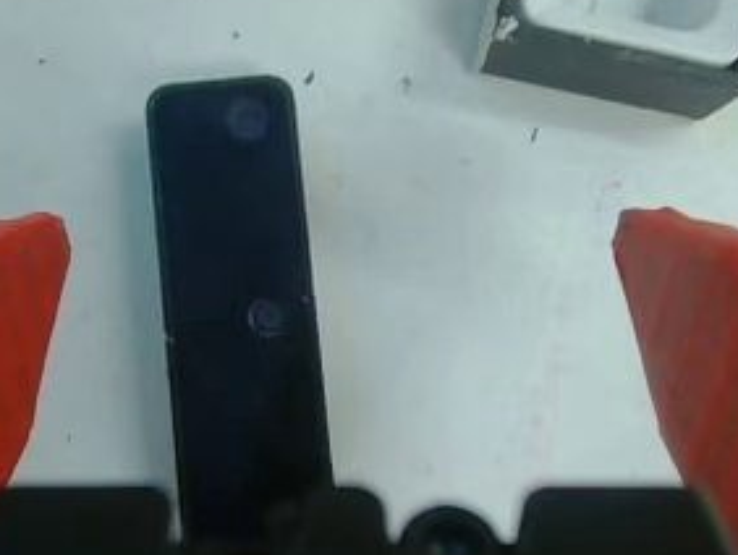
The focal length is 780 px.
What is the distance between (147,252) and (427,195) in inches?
2.24

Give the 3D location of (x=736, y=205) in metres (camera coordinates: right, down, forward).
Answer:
(0.074, -0.014, 0.161)

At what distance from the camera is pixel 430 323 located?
155 millimetres

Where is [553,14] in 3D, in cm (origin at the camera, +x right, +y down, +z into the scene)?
(3.2, -4.6, 14.1)

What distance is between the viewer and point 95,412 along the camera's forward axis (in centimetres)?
14.9

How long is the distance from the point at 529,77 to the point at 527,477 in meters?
0.08

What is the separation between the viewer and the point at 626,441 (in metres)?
0.15

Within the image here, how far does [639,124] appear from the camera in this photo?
6.38 inches

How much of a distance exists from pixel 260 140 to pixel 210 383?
45 millimetres

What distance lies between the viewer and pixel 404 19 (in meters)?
0.16

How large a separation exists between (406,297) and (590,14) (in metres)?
0.06

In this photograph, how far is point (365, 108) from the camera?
0.16 m

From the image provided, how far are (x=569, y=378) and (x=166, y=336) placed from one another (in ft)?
0.26

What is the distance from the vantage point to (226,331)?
13.7cm

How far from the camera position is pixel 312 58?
0.524 feet

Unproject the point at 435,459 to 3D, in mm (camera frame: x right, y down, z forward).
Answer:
(13, 36, 152)

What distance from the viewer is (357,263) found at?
0.510 feet
